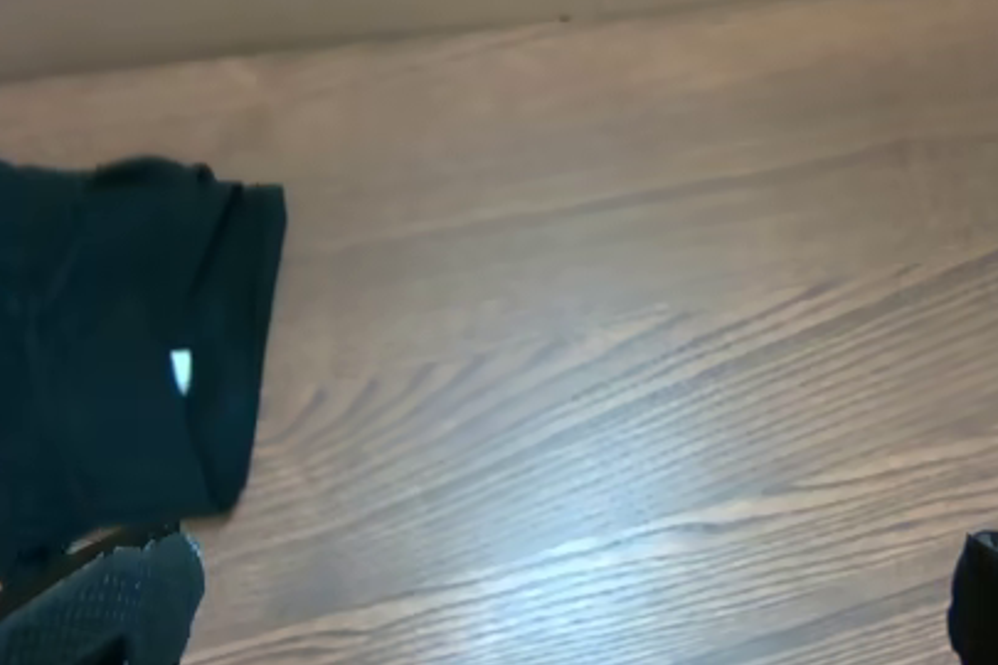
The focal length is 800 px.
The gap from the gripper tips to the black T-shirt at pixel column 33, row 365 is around 16.2 inches.
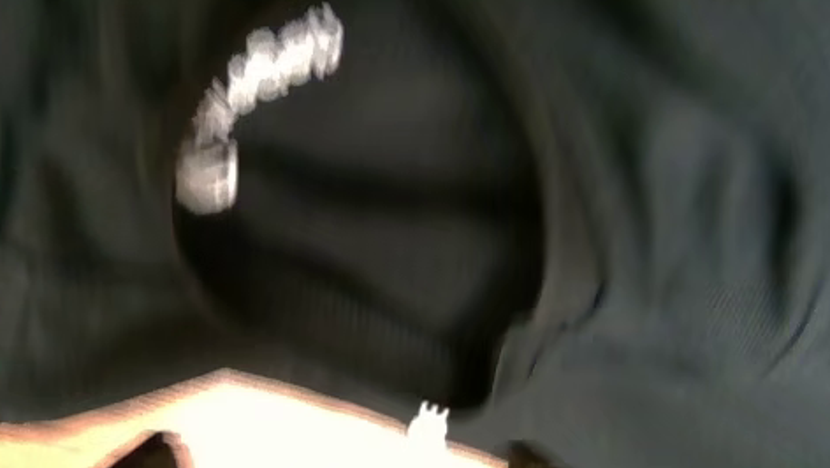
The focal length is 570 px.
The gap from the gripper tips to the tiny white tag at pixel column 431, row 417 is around 3.7 inches.
